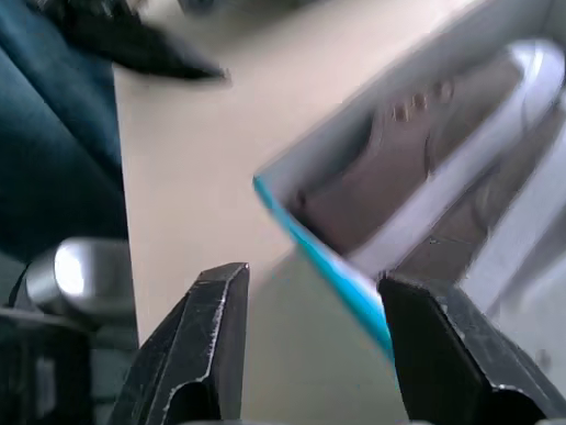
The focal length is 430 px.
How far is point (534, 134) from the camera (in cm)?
21.4
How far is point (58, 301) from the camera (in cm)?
38.5
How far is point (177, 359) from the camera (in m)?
0.065
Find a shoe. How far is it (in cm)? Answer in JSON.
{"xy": [483, 239], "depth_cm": 20.0}
